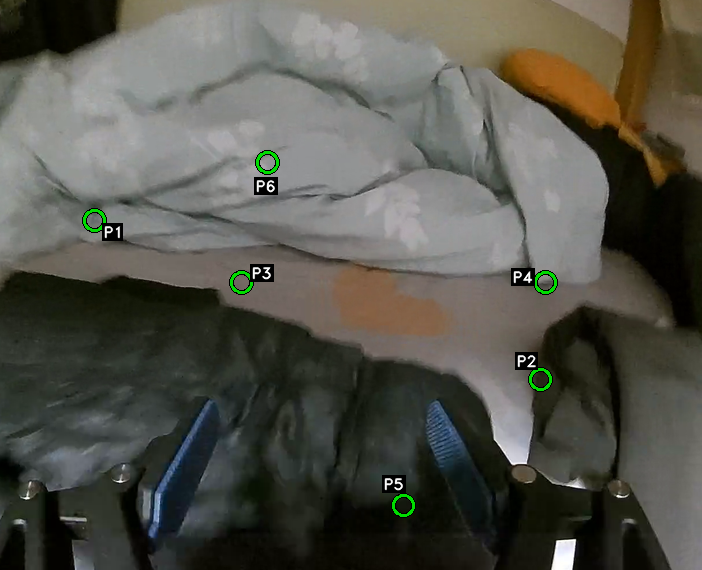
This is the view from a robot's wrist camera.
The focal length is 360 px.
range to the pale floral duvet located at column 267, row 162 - 34.9 centimeters
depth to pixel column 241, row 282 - 36.7 centimeters
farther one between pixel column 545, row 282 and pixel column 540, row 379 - Pixel column 545, row 282
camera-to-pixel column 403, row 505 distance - 15.0 centimeters
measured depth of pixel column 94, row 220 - 39.5 centimeters
